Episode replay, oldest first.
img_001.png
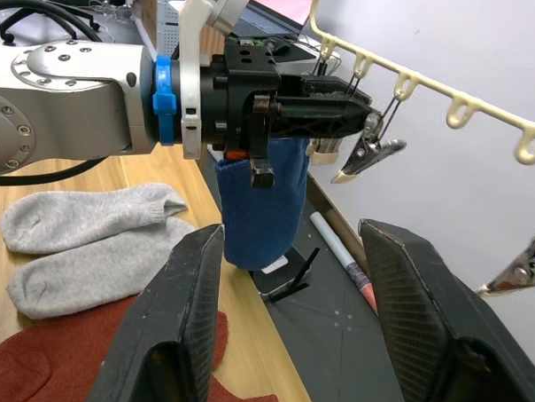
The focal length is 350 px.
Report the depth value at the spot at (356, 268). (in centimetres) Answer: 120.4 centimetres.
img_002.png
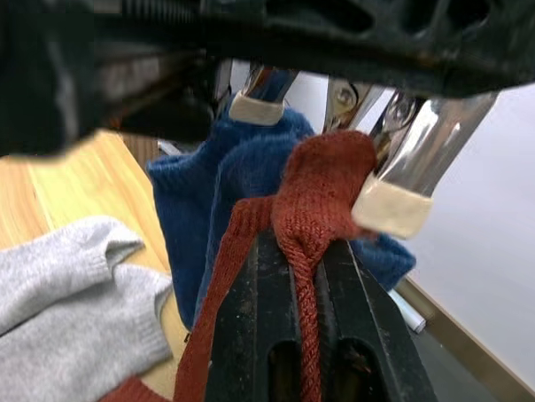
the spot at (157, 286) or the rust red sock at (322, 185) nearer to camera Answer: The rust red sock at (322, 185).
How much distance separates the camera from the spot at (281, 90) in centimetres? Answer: 13.6 centimetres.
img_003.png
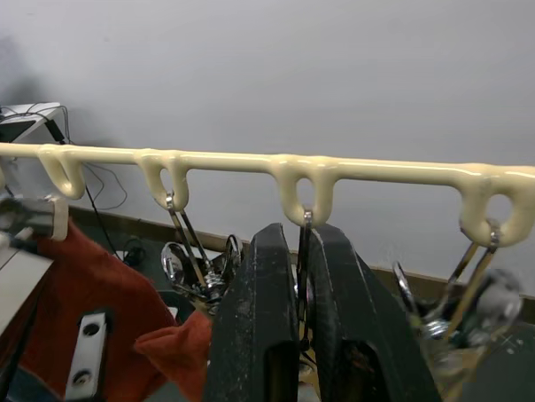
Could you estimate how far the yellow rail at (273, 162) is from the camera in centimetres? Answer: 10.1 centimetres.
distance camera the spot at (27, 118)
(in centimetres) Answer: 91.9 centimetres.
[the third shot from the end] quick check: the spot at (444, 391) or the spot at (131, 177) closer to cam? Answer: The spot at (444, 391).
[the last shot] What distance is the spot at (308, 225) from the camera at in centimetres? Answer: 9.8 centimetres.
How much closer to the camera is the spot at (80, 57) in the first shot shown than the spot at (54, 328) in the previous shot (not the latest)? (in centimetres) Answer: 4.8 centimetres.
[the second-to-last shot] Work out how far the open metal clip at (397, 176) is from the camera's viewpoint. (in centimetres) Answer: 7.6 centimetres.
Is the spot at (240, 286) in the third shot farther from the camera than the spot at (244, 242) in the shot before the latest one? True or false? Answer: False.
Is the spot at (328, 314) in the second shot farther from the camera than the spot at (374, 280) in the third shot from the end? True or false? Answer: False.
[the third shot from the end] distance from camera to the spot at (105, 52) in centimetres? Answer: 18.6 centimetres.
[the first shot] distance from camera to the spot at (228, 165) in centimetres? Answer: 24.1 centimetres.
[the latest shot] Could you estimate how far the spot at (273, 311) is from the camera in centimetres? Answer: 6.3 centimetres.
